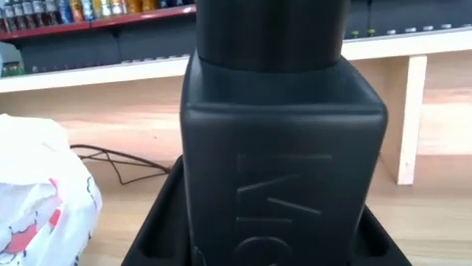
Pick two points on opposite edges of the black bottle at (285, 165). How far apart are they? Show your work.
Actual size ≈ 3.5 cm
Edge pixels: (185, 165), (374, 165)
Size in pixels = 374 − 185 = 189 px
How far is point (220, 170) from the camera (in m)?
0.060
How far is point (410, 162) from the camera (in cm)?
38.0
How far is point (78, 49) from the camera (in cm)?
187.7
